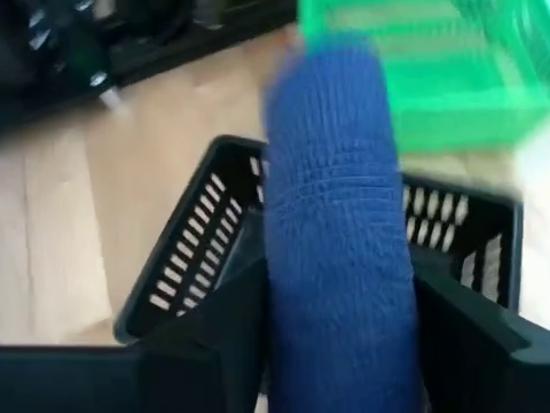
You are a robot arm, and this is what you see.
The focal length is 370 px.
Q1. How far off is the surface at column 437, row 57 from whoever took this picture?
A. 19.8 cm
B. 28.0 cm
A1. B

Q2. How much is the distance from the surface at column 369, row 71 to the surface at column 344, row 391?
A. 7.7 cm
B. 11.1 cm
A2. A

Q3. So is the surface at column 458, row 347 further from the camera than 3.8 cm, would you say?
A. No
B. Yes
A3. B

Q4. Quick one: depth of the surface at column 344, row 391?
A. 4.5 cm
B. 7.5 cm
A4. B

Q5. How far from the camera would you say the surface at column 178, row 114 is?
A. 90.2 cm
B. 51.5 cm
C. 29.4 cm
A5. C

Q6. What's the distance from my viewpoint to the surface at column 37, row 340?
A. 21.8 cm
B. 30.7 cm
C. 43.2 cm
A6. A

